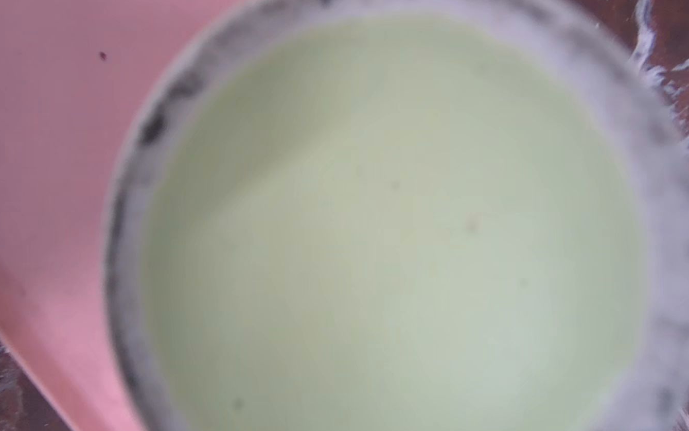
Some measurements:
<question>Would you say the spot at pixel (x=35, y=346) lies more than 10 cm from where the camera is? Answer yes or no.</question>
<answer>yes</answer>
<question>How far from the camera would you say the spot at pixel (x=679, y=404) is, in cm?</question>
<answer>19.3 cm</answer>
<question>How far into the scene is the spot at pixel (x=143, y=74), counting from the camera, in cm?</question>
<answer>16.1 cm</answer>
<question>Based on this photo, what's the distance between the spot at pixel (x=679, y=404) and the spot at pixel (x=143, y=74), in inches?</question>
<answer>12.5 in</answer>
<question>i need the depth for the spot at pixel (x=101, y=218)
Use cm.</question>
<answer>17.1 cm</answer>
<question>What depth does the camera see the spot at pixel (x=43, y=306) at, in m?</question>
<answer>0.178 m</answer>
